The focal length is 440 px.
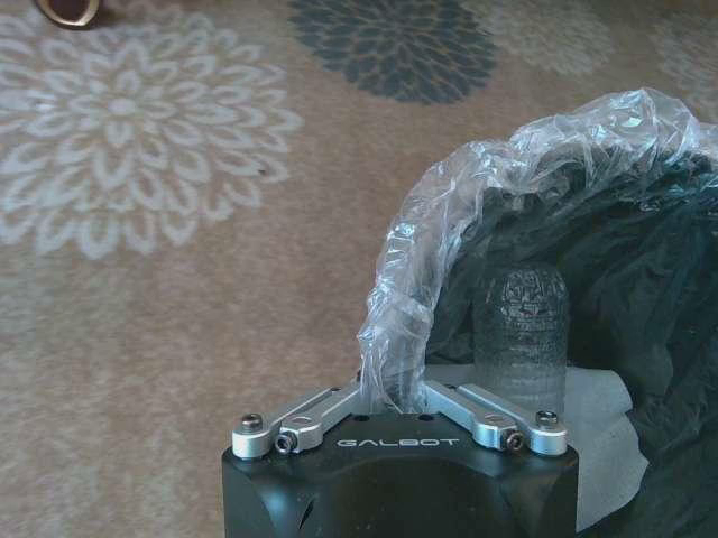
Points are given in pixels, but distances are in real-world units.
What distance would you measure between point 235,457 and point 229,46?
69.4cm

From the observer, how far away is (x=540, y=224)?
20.2 cm

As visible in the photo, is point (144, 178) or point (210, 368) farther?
point (144, 178)

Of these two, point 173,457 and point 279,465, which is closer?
point 279,465

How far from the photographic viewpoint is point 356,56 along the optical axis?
723 mm

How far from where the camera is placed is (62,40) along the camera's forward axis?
59.9 cm

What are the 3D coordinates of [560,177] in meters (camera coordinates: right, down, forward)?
(0.083, -0.041, 0.183)

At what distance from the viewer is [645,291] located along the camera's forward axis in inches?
9.19

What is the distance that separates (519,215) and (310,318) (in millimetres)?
342

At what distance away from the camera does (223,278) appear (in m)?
0.50

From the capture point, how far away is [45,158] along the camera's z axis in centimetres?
51.4

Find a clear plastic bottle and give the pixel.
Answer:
[518,325]

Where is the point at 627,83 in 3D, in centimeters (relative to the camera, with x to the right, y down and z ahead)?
(53.0, -38.2, 87.1)

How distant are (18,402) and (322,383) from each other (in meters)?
0.28

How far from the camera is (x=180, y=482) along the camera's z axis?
1.310 feet

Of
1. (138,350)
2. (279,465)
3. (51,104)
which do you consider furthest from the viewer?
(51,104)

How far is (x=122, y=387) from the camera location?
424mm

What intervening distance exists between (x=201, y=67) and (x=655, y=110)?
61.8 centimetres
